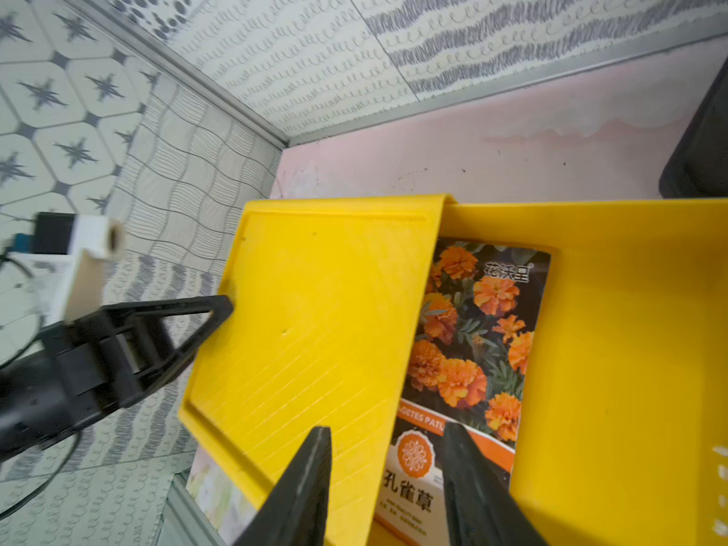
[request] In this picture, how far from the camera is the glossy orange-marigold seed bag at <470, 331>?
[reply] The depth of the glossy orange-marigold seed bag at <470, 331> is 7.3 in.
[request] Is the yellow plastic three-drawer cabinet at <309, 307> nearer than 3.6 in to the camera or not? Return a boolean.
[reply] False
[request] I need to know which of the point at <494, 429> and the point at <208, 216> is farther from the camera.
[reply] When the point at <494, 429> and the point at <208, 216> are compared by camera distance, the farther is the point at <208, 216>.
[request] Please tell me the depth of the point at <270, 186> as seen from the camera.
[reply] The camera is separated from the point at <270, 186> by 29.4 in.
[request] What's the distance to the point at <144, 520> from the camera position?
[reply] From where the picture was taken, the point at <144, 520> is about 25.1 in away.
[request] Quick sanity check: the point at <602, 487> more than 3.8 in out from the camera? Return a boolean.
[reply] True
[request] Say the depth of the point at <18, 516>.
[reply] Relative to the camera, the point at <18, 516> sits at a depth of 20.8 in.
